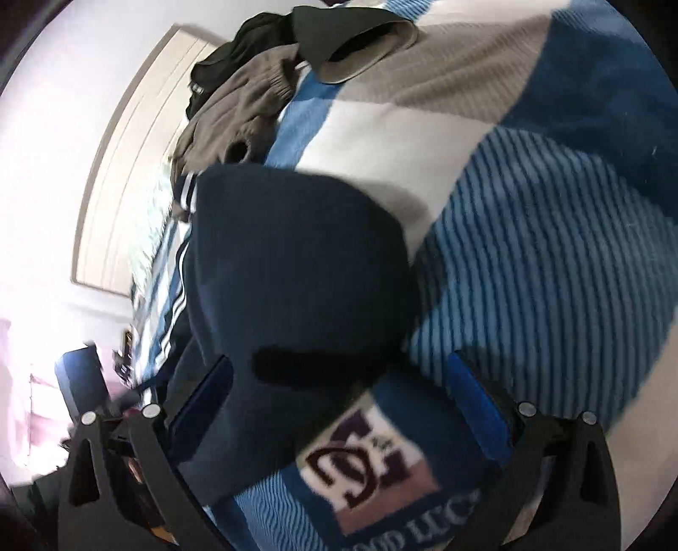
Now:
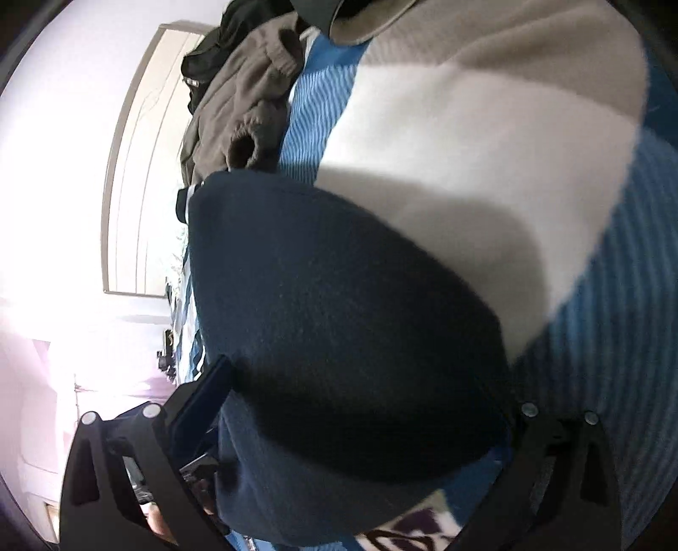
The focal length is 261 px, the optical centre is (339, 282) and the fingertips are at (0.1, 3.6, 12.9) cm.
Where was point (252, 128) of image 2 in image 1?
[247, 137]
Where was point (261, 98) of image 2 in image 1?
[258, 113]
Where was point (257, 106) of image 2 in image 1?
[254, 120]
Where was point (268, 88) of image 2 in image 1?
[265, 107]
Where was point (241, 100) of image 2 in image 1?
[242, 112]
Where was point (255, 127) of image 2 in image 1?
[250, 136]
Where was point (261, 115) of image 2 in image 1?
[256, 127]
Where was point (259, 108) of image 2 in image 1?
[255, 121]
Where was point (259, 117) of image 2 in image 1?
[254, 129]
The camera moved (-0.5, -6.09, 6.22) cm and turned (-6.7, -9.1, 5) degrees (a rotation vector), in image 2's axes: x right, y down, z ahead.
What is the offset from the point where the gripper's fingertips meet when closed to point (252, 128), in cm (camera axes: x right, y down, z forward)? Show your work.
In image 1: (247, 137)
Lens distortion: too large to triangulate
Depth ~ 21.4 cm
Right of the camera ~ -8.6 cm
Down from the camera ~ -15.2 cm
From the fingertips = (right, down, depth) - fingertips = (-8.6, -15.2, 21.4) - (0.1, 3.6, 12.9) = (-8.7, -18.8, 8.5) cm
Between the fingers? no
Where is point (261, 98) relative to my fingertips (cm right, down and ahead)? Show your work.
In image 1: (258, 113)
Lens distortion: too large to triangulate
Depth ~ 21.4 cm
Right of the camera ~ -8.2 cm
Down from the camera ~ -19.3 cm
From the fingertips = (right, down, depth) - fingertips = (-8.2, -19.3, 21.4) - (0.1, 3.6, 12.9) = (-8.3, -22.9, 8.5) cm
Between the fingers? no
